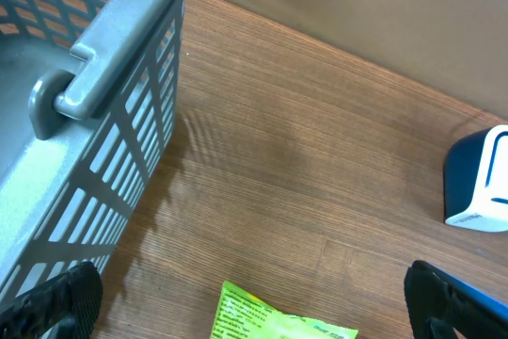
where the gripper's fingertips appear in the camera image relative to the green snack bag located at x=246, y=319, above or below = Above
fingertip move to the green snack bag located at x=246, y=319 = 0.8 cm to the left / 20.0 cm down / 14.0 cm forward
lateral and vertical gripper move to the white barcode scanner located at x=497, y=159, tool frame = 28.6 cm to the right / 7.4 cm down
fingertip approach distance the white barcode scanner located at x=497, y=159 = 25.7 cm
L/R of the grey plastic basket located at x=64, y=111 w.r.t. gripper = Left
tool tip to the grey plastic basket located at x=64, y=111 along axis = 4.4 cm
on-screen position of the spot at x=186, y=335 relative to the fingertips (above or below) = Below
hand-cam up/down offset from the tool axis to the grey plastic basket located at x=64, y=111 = 4.1 cm up
